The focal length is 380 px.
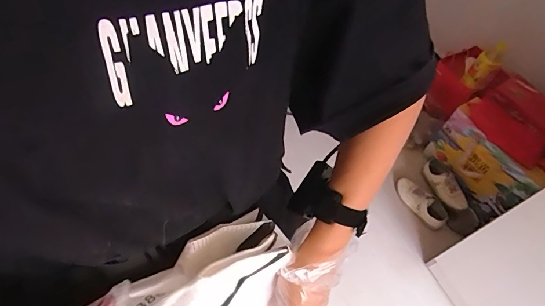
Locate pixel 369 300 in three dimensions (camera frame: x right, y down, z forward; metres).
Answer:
(0.325, 0.497, 1.273)

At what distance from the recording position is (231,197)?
0.30m

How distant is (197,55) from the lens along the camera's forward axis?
0.20 meters

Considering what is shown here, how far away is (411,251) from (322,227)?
1.03 m

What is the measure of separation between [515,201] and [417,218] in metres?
0.30

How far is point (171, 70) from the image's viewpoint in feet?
0.64

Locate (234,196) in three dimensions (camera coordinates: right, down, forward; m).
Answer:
(-0.031, 0.035, 0.303)

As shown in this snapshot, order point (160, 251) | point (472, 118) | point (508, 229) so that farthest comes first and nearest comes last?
point (472, 118), point (508, 229), point (160, 251)

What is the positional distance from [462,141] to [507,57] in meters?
0.30

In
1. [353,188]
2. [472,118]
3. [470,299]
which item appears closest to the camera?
[353,188]

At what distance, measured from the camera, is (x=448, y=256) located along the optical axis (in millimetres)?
1160

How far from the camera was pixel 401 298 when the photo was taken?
1.25 m

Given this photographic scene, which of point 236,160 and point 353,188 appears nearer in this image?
point 236,160

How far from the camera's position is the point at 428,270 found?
4.143ft

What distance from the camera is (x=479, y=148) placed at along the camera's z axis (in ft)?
4.02

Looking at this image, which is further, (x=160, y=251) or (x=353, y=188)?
(x=353, y=188)

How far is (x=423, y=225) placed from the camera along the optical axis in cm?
132.0

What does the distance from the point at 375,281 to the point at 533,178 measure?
1.919 ft

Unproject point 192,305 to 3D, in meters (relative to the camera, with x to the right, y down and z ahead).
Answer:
(-0.062, 0.118, 0.292)

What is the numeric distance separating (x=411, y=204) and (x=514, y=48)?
590mm

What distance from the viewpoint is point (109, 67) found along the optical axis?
0.611ft

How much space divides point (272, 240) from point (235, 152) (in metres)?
0.14
